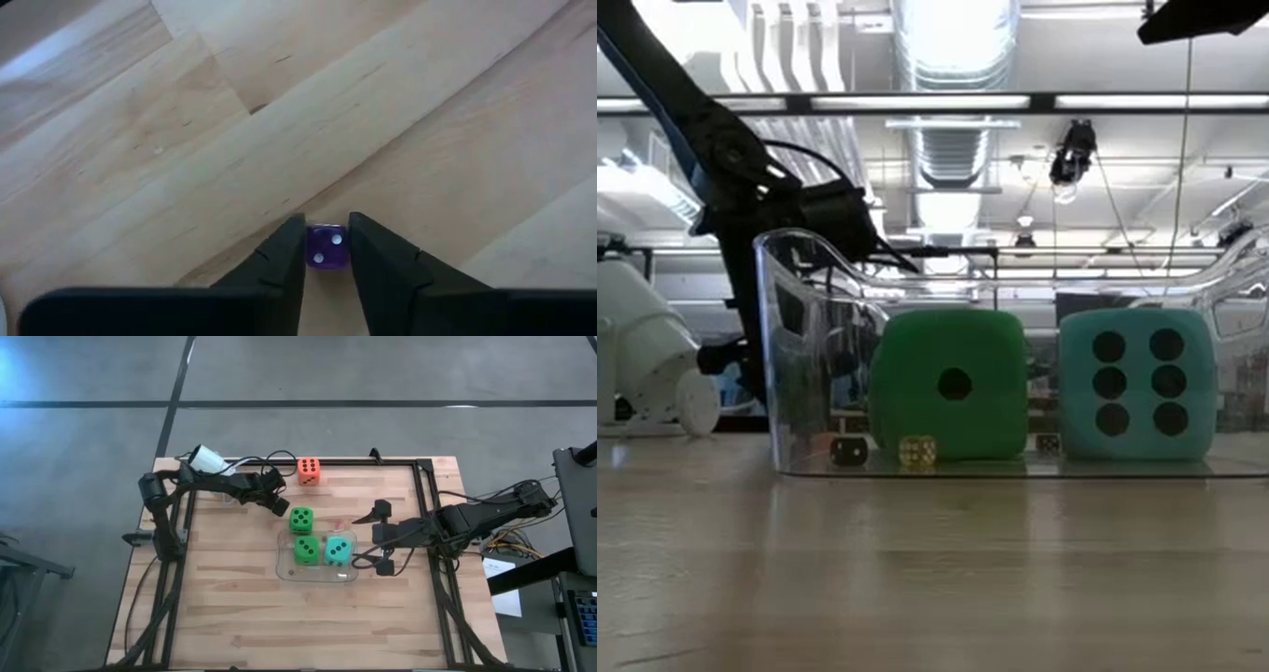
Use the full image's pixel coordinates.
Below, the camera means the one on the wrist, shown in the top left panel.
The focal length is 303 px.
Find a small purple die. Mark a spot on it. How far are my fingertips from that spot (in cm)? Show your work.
Where the fingertips would meet: pixel (329, 223), depth ≈ 11.0 cm
Small purple die: pixel (326, 251), depth ≈ 9.8 cm
Forward = object depth − fingertip depth = 9.8 − 11.0 = -1.2 cm
Right of the fingertips ≈ -0.2 cm
Down from the fingertips ≈ 0.7 cm
Total distance = √(forward² + right² + down²) = √((-1.2)² + (-0.2)² + 0.7²) = 1.4 cm
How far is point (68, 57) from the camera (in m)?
0.113
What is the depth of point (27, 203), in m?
0.110
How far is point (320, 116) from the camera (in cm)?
10.7
